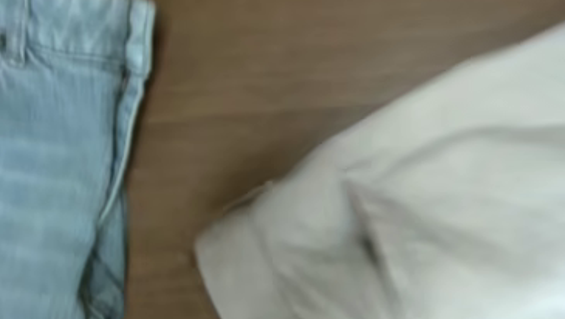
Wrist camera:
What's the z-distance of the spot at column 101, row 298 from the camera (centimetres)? It's 31.7 cm away.
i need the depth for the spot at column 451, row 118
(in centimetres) It's 32.1 cm away.
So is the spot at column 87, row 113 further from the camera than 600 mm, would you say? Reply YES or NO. NO.
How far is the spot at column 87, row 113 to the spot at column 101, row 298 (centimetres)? 11.3 cm or so.
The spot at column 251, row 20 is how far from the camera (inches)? About 13.6 in.
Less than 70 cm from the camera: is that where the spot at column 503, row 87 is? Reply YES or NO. YES.
